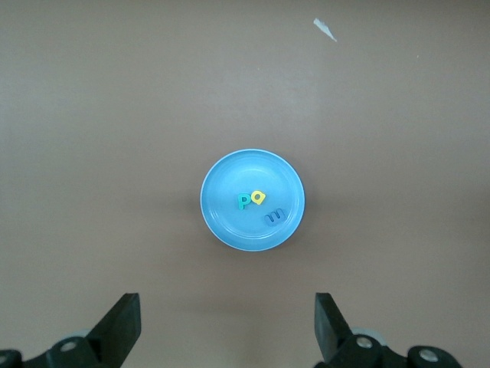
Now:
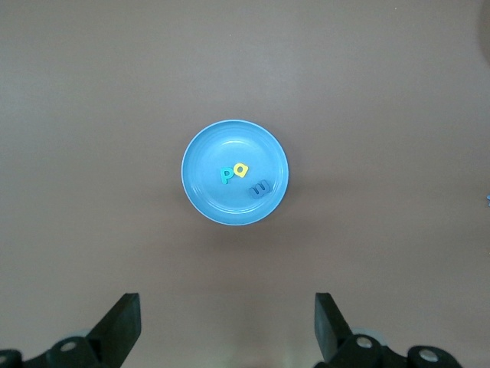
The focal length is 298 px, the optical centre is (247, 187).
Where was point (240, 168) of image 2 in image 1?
[258, 195]
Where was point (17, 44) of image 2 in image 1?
[59, 63]
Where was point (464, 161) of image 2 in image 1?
[477, 206]
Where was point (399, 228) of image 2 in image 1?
[409, 266]
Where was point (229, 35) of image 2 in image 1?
[257, 69]
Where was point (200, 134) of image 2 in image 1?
[222, 160]
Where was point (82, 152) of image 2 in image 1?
[106, 168]
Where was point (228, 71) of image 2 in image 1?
[254, 103]
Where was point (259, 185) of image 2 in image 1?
[274, 213]
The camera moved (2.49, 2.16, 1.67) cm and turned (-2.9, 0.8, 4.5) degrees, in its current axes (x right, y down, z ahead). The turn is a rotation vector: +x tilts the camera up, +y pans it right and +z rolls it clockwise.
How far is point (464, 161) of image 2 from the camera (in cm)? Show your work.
Match in image 1: (477, 206)
Lens distortion: small
Corrected for the turn = (477, 206) rotated by (2.9, -0.8, -4.5) degrees = (471, 173)
Disparity in y = 173 − 161 = 12 px
Pixels from centre = 173 − 187 = -14 px
Depth = (focal length × move down − pixels from centre × move ahead) ÷ disparity = (298 × 2.16 − (-14) × 1.67) ÷ 12 = (643.68 − (-23.38)) ÷ 12 = 667.06 ÷ 12 = 55.6 cm
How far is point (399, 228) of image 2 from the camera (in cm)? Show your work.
Match in image 1: (409, 266)
Lens distortion: small
Corrected for the turn = (409, 266) rotated by (2.9, -0.8, -4.5) degrees = (407, 237)
Disparity in y = 237 − 228 = 9 px, too small to triangulate
Estimated depth ≈ 58.4 cm
